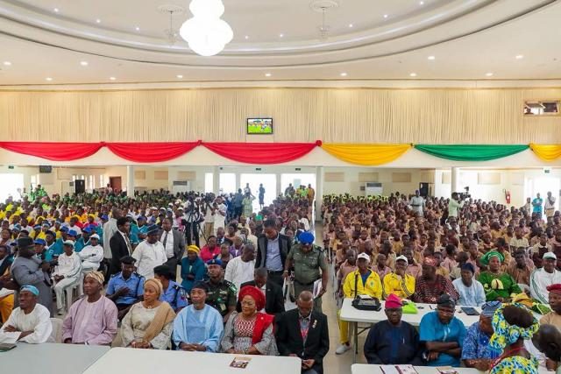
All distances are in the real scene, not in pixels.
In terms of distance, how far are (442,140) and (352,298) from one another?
950 cm

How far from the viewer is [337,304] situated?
21.7 ft

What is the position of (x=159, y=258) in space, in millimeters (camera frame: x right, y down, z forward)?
(-1824, 1080, 6004)

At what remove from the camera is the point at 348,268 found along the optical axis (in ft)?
19.9

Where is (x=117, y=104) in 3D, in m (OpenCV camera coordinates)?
(-5.60, -2.82, 13.68)

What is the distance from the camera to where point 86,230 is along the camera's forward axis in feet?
25.2

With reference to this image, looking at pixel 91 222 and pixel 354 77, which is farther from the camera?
pixel 354 77

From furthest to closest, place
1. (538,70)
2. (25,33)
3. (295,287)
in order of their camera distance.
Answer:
(538,70) → (25,33) → (295,287)

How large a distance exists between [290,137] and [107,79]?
251 inches

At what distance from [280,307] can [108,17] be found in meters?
7.91

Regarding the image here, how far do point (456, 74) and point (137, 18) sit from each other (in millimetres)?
9245

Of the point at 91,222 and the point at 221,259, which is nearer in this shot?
the point at 221,259

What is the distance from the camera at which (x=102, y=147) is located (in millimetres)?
13664

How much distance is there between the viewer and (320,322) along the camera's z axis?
3.87 metres

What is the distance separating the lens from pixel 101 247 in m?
7.14

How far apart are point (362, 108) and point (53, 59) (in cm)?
919

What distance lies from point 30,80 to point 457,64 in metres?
13.5

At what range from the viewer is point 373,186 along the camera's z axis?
72.6 ft

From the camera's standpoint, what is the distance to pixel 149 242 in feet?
19.6

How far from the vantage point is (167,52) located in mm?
10703

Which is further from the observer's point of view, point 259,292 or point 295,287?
point 295,287

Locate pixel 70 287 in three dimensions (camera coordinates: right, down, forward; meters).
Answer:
(-3.39, 1.63, 6.46)

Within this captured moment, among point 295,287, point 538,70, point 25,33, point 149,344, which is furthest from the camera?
point 538,70
